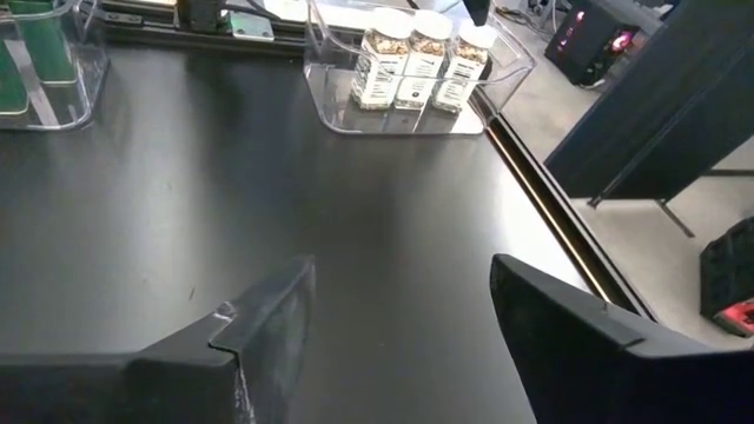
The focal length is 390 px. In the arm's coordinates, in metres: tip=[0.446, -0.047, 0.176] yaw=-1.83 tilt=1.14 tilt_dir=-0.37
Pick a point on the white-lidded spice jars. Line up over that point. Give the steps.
White-lidded spice jars: at (427, 61)
Going straight down, the gripper lands: below the picture
Error right in the picture: about 0.076 m
Error up in the picture: about 0.374 m
Picture right, in the arm's axes = (cos(yaw), sin(yaw)) = (cos(-1.83), sin(-1.83)) = (-0.256, -0.967)
Picture up, in the arm's axes = (-sin(yaw), cos(yaw)) = (0.967, -0.256)
Move = error right * picture right + error up * picture up = 0.076 * (-0.256, -0.967) + 0.374 * (0.967, -0.256) = (0.342, -0.169) m
Target = tip + move = (0.446, -0.047) + (0.342, -0.169) = (0.788, -0.216) m
Length of the move = sqrt(0.342^2 + (-0.169)^2) = 0.381 m
Lined up to begin with (within 0.02 m)? 0.381 >= 0.02, so no
